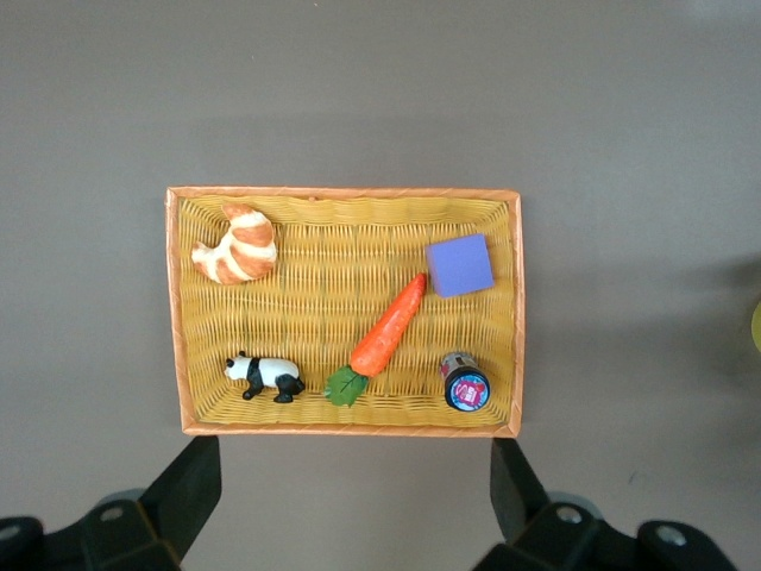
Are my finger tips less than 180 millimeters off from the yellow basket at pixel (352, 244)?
no
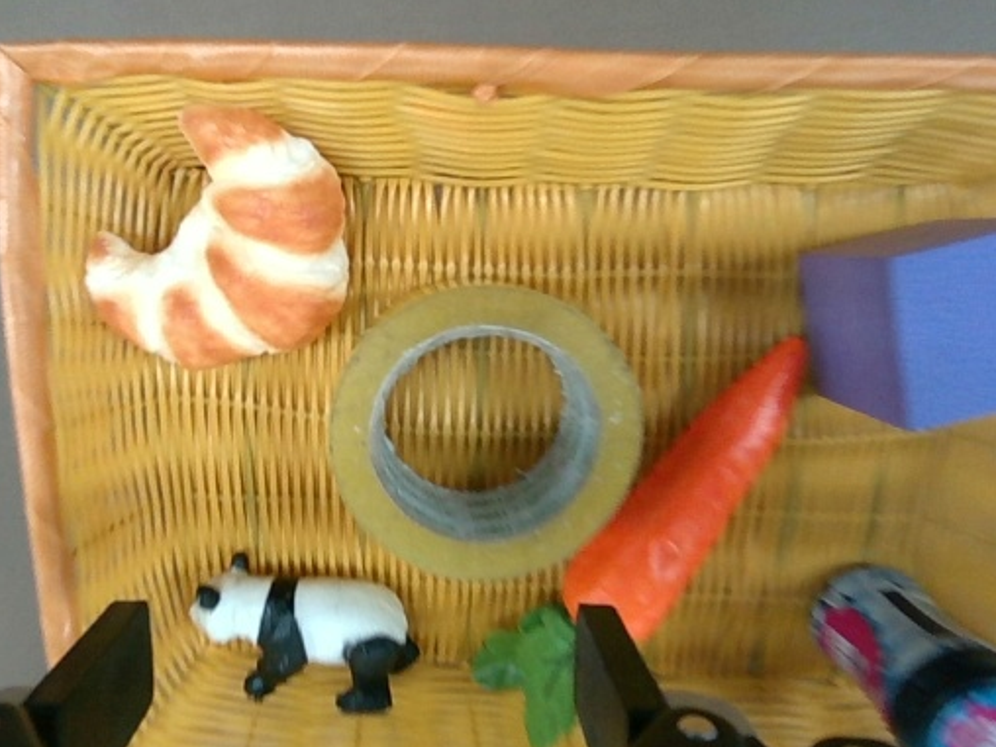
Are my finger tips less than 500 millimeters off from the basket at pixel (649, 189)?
yes
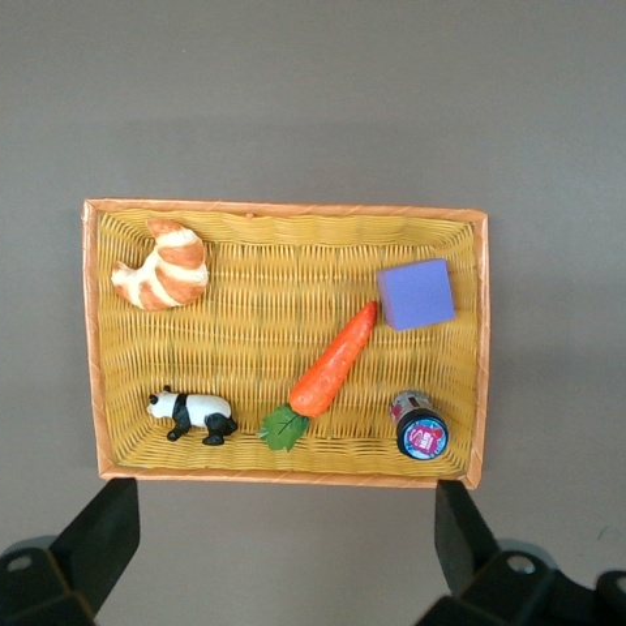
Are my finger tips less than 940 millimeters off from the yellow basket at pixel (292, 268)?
yes
